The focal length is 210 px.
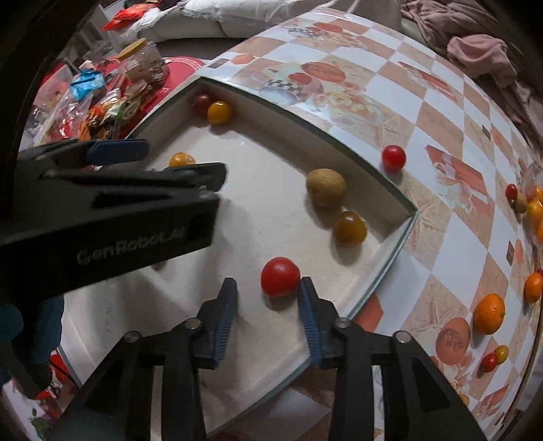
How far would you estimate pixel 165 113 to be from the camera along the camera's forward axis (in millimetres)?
150

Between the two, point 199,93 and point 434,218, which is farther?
point 199,93

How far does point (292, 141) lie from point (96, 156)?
0.476ft

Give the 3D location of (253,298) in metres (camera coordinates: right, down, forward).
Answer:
(-0.009, 0.043, 0.128)

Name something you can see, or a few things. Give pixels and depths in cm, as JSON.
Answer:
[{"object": "yellow tomato", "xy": [182, 158], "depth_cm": 13.9}, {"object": "red tomato", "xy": [280, 276], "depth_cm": 11.1}]

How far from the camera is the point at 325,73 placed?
0.578ft

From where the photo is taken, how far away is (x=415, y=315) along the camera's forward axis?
11.5 cm

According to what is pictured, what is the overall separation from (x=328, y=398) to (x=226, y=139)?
0.716ft

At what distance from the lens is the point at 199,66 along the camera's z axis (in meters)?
0.493

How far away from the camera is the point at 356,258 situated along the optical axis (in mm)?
129

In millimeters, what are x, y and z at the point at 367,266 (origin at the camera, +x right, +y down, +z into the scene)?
(67, 23, 125)

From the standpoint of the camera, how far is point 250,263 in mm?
134

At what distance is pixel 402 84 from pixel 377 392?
0.317 metres

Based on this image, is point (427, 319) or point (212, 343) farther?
point (427, 319)

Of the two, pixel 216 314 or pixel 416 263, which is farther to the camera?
pixel 416 263

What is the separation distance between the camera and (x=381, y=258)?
0.111 metres

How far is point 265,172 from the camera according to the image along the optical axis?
0.150 meters
